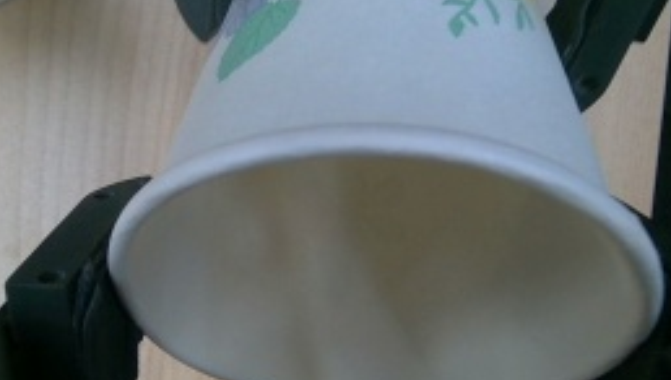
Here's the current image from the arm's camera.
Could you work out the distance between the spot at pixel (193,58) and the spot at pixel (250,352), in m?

approximately 0.131 m

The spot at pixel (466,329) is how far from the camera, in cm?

approximately 9.4 cm

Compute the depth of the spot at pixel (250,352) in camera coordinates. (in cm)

approximately 9.3 cm

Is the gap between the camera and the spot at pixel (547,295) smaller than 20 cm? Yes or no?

yes

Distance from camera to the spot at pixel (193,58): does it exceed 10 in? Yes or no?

no

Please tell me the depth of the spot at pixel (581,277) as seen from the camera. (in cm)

approximately 8.0 cm

